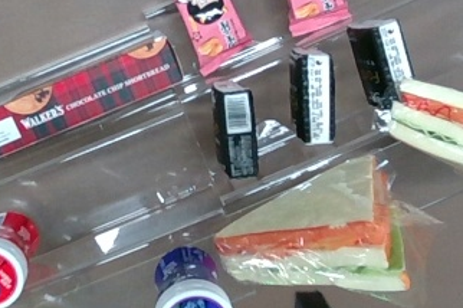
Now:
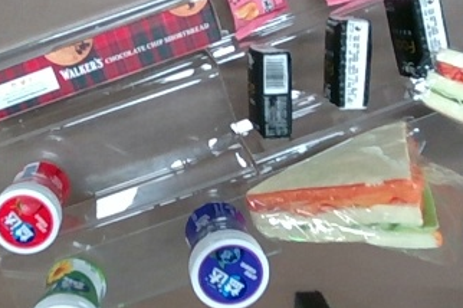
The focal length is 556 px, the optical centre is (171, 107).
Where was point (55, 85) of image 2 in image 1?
[16, 135]
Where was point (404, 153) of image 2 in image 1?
[369, 190]
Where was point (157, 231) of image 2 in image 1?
[135, 272]
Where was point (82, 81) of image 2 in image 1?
[44, 129]
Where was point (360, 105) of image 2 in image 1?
[326, 140]
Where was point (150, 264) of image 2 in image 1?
[131, 306]
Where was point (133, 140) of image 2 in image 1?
[105, 181]
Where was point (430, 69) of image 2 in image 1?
[395, 100]
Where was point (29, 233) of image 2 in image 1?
out of view
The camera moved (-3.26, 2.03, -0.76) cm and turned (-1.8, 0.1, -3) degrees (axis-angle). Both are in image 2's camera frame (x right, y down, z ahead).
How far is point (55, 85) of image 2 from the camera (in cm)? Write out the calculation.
In image 1: (16, 135)
Lens distortion: small
Without the rotation = (16, 135) rotated by (1.8, -0.1, 3) degrees = (14, 109)
Disparity in x = 14 - 55 = -41 px
Pixels from centre = 14 - 171 = -157 px
Depth = (focal length · move right - pixels from centre · move ahead) / disparity = (556 · (-3.26) - (-157) · (-0.76)) / (-41) = (-1812.56 - 119.32) / (-41) = -1931.88 / (-41) = 47.1 cm
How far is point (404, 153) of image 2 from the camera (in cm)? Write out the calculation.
In image 1: (369, 190)
Lens distortion: small
Without the rotation = (369, 190) rotated by (1.8, -0.1, 3) degrees = (363, 182)
Disparity in x = 363 - 404 = -41 px
Pixels from centre = 363 - 171 = 192 px
Depth = (focal length · move right - pixels from centre · move ahead) / disparity = (556 · (-3.26) - 192 · (-0.76)) / (-41) = (-1812.56 - (-145.92)) / (-41) = -1666.64 / (-41) = 40.6 cm
